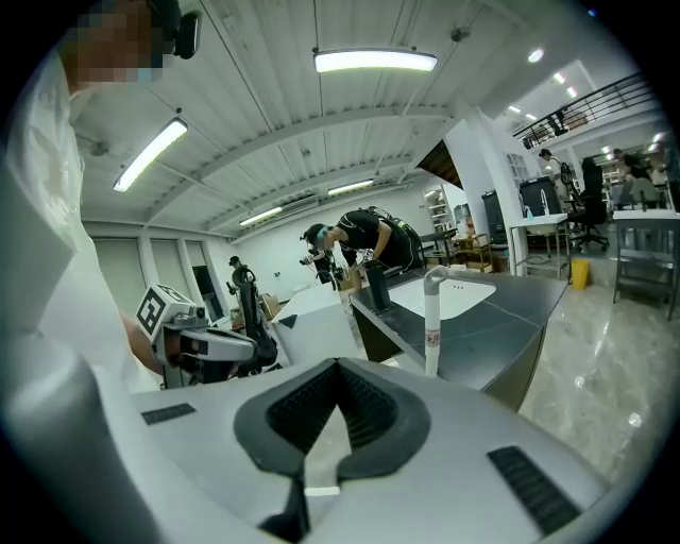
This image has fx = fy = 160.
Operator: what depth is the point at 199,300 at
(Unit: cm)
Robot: 277.7 centimetres
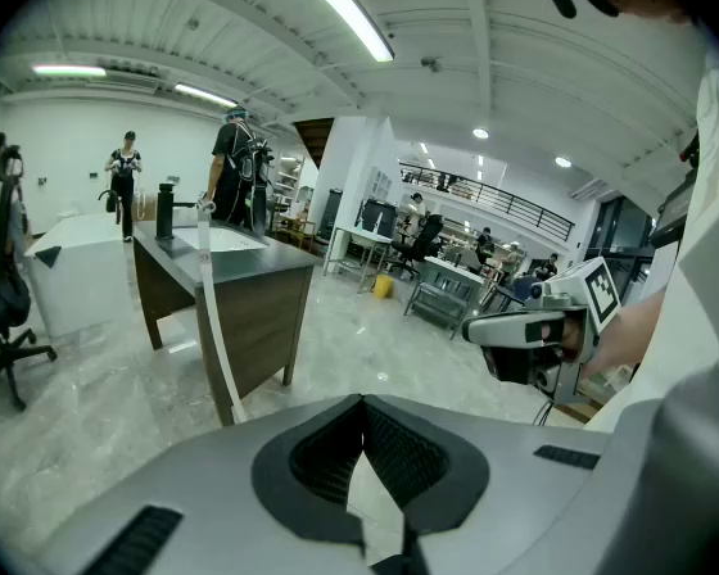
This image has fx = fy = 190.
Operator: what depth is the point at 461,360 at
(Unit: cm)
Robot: 177.4 centimetres
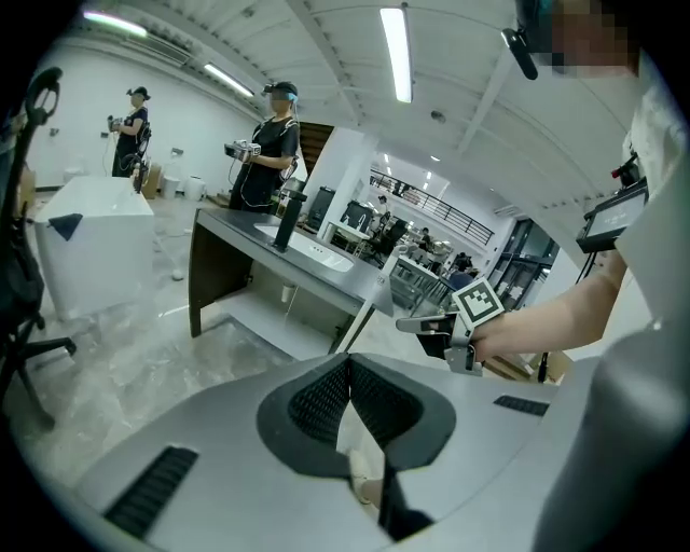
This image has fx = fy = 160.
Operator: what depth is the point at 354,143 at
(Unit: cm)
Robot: 279.8 centimetres
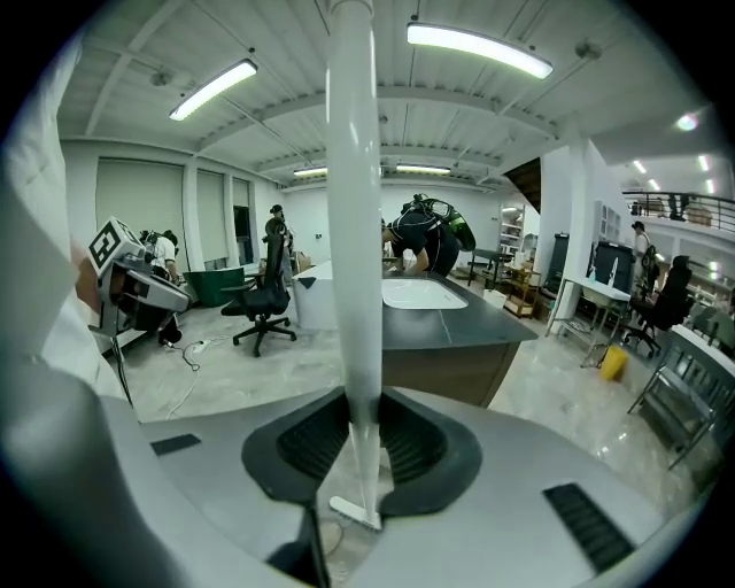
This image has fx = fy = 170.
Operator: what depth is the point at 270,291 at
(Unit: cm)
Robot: 134.9 centimetres
